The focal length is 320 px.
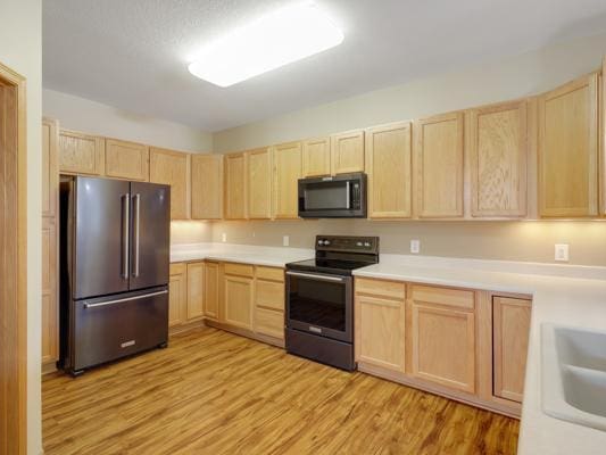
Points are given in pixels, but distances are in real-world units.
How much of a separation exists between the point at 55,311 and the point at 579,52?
4.46 metres

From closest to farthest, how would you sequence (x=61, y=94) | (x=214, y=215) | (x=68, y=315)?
(x=68, y=315) → (x=61, y=94) → (x=214, y=215)

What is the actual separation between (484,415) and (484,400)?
3.6 inches

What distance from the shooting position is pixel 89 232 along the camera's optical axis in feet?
8.80

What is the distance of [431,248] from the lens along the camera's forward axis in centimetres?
291

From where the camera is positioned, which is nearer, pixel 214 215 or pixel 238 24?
pixel 238 24

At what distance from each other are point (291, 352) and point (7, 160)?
2.60 m

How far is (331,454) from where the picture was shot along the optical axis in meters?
1.78

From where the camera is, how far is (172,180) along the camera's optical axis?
3.79 metres

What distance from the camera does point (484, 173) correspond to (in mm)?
2405

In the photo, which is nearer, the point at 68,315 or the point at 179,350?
the point at 68,315

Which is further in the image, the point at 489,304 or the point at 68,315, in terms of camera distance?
the point at 68,315

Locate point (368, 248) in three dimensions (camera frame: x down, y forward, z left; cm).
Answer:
(21, 320, -66)

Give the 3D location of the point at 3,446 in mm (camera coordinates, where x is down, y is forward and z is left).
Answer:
(1029, 1456, 1406)

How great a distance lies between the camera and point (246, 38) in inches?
83.4

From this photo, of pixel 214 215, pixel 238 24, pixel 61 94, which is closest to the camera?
pixel 238 24

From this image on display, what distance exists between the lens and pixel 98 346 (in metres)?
2.74

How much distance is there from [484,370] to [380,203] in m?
1.49

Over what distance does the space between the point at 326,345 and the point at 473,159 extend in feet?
6.43

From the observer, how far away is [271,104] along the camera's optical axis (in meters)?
3.49

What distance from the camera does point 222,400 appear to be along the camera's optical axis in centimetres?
230

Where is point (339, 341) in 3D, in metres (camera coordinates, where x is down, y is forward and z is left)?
(1.01, 2.80, -0.32)

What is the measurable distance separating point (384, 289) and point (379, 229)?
0.79 meters
